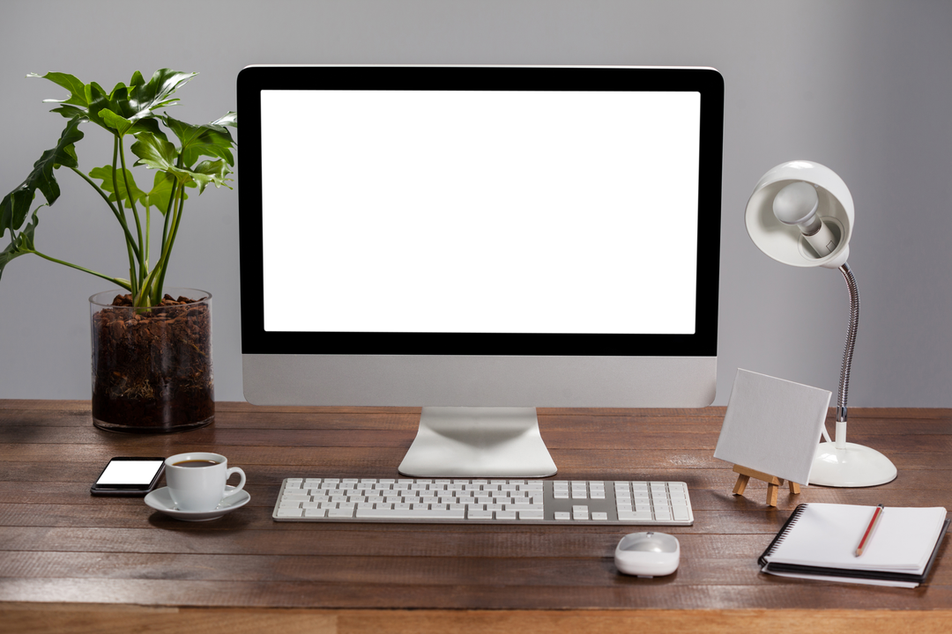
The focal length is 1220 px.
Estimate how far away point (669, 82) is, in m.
1.30
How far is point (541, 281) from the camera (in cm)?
132.4
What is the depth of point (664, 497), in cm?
124.0
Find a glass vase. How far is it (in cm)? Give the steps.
Location: (152, 362)
Opposite edges: (152, 432), (167, 288)
Size in pixels = sqrt((167 - 152)^2 + (432 - 288)^2) = 145 px
Actual size: about 17.4 cm
Distance = focal length * actual size / size in pixels = 1220 * 17.4 / 145 = 146.4 cm
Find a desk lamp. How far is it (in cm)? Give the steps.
Location: (822, 240)
Opposite edges: (792, 160), (857, 486)
Size in pixels = sqrt((857 - 792)^2 + (486 - 160)^2) = 332 px
Actual size: about 35.4 cm
Distance = focal length * actual size / size in pixels = 1220 * 35.4 / 332 = 130.1 cm
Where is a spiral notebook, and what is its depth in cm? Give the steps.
Location: (842, 535)
Opposite edges: (763, 552), (940, 541)
Size in pixels = sqrt((940 - 763)^2 + (552 - 541)^2) = 177 px
Actual size: about 16.5 cm
Distance = focal length * actual size / size in pixels = 1220 * 16.5 / 177 = 113.7 cm
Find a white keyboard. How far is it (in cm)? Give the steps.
Location: (479, 501)
Opposite edges: (277, 501), (688, 504)
Size in pixels = sqrt((688 - 277)^2 + (504 - 501)^2) = 411 px
Actual size: about 41.4 cm
Distance = focal length * actual size / size in pixels = 1220 * 41.4 / 411 = 122.9 cm
